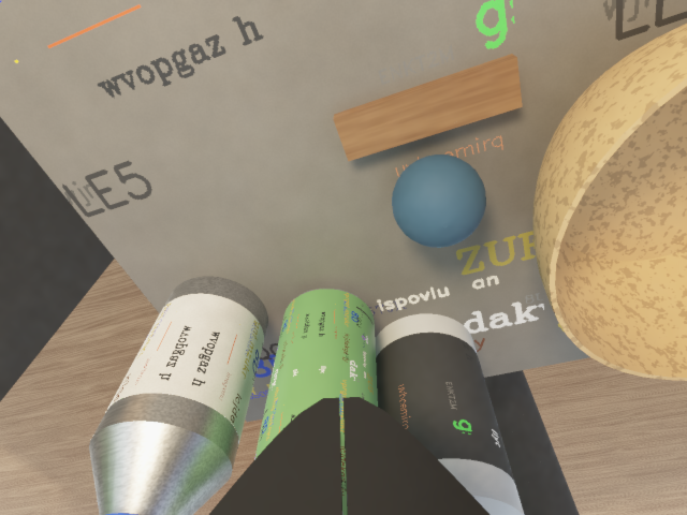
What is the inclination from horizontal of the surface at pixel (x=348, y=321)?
90°

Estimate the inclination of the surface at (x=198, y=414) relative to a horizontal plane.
90°

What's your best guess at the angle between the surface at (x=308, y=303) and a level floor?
90°

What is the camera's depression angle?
54°

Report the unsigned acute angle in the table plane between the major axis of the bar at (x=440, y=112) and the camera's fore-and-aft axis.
69°

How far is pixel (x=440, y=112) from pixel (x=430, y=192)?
36 mm

